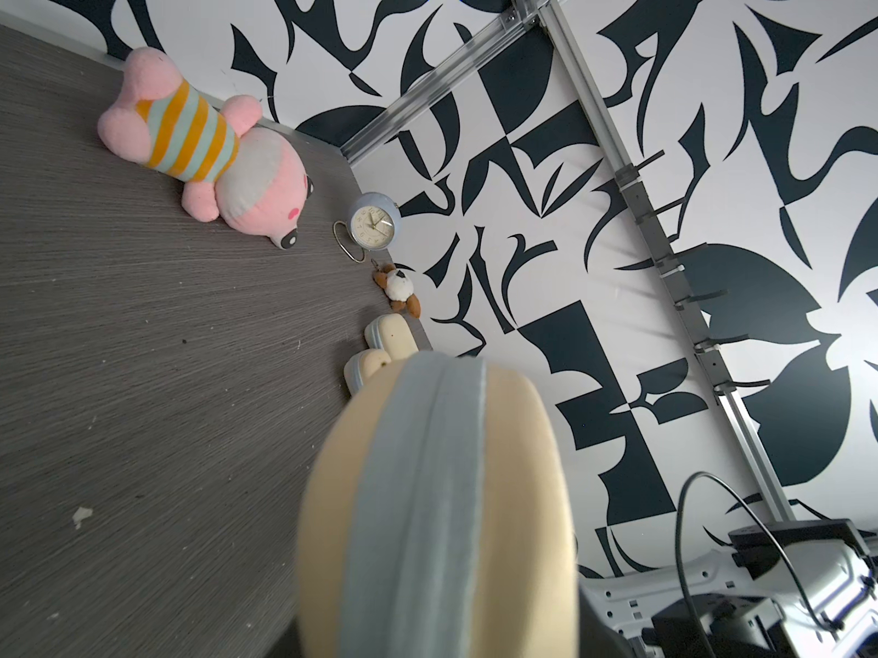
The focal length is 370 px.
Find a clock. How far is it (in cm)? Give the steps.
Location: (372, 211)
Endpoints: (349, 209), (388, 244)
Size in pixels = √((388 − 349)² + (244 − 209)²) = 52 px
Physical size ≈ 8.2 cm
Distance from the camera = focal length × physical size / size in pixels = 370 × 8.2 / 52 = 58.3 cm
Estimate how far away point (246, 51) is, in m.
0.48
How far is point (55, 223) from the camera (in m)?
0.28
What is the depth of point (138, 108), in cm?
31.3
